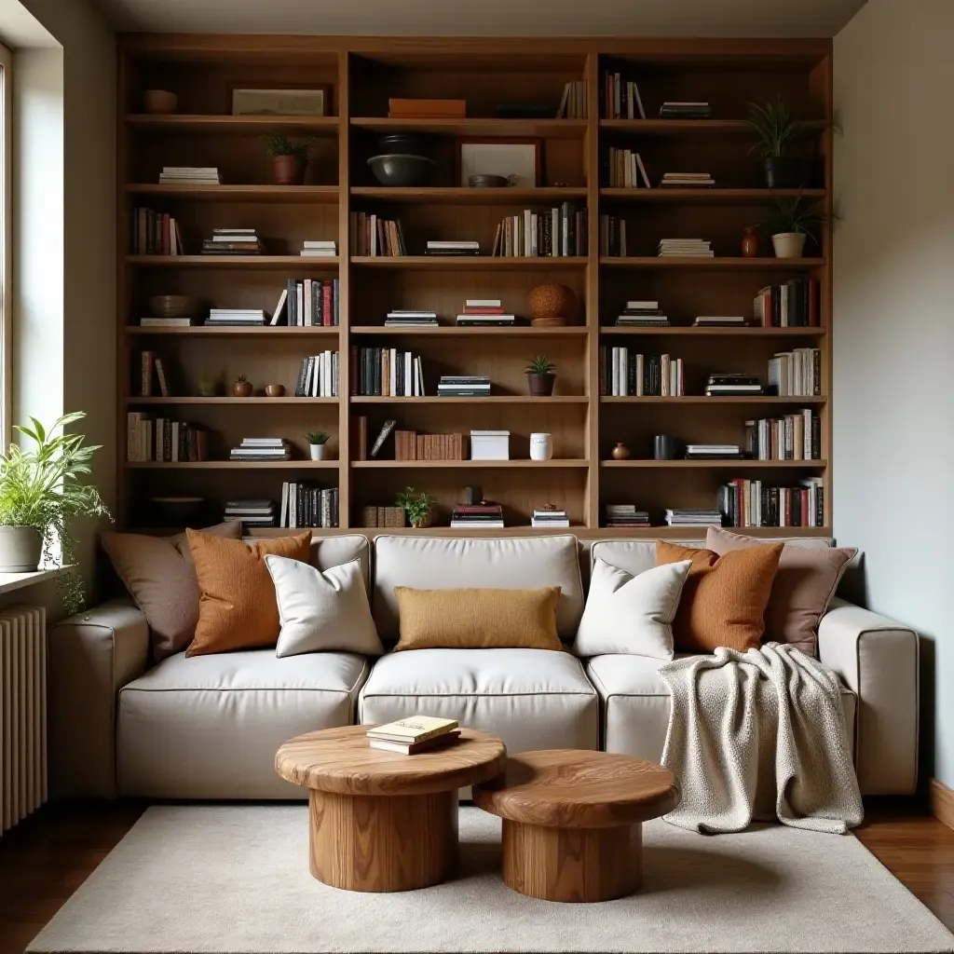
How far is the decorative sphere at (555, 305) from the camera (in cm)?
465.2
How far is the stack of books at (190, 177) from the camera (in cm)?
457.0
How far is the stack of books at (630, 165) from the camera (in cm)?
464.8
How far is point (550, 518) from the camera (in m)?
4.69
